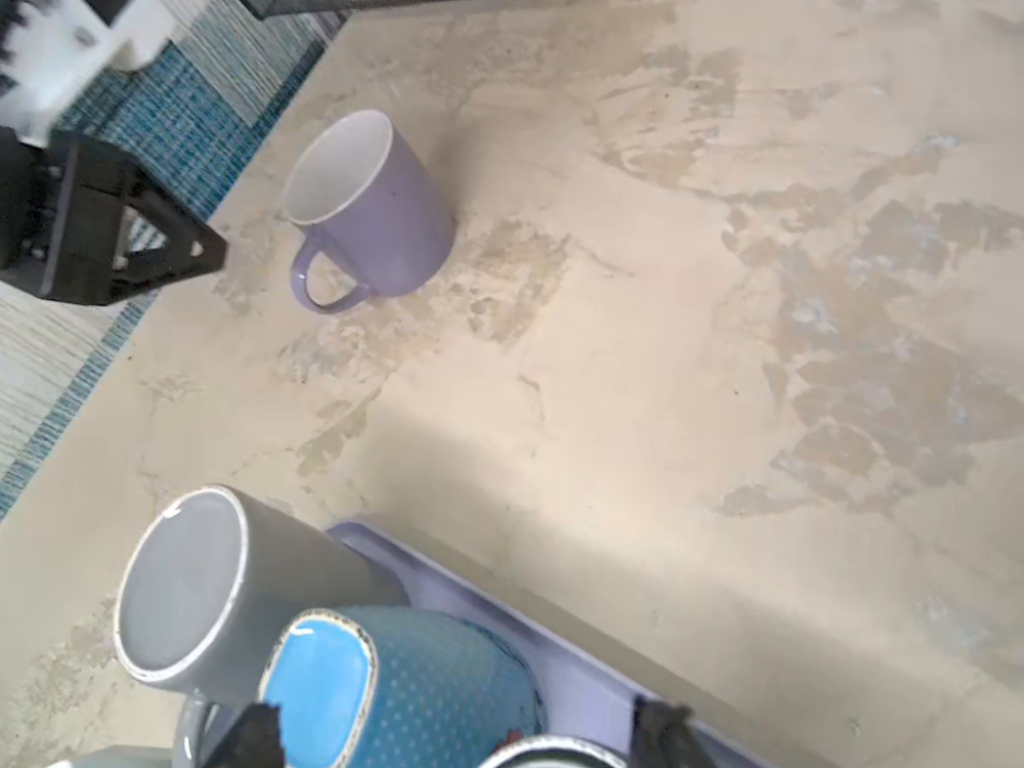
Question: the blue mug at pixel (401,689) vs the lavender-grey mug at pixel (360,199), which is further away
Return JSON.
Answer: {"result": "lavender-grey mug"}

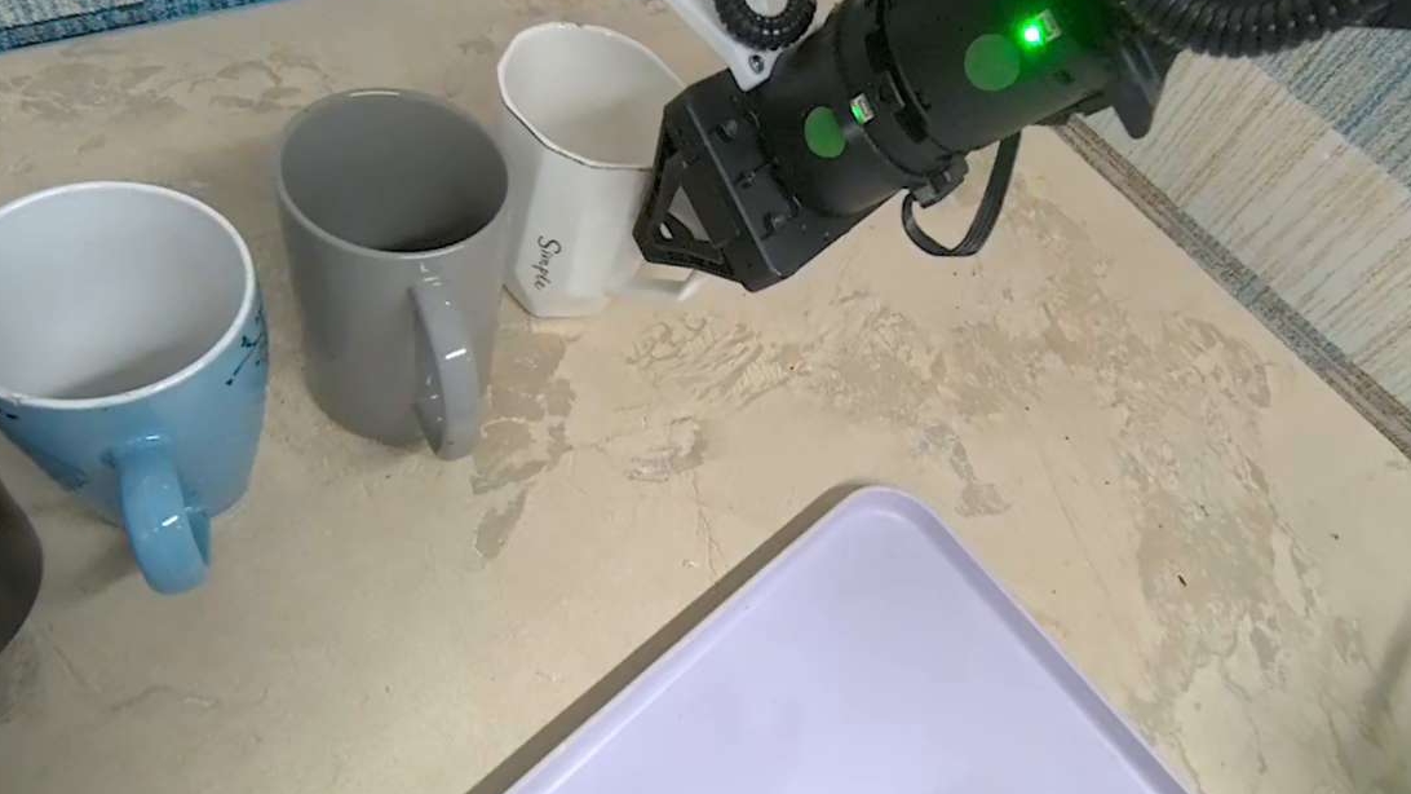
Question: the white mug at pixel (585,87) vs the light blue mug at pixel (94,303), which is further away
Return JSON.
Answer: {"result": "white mug"}

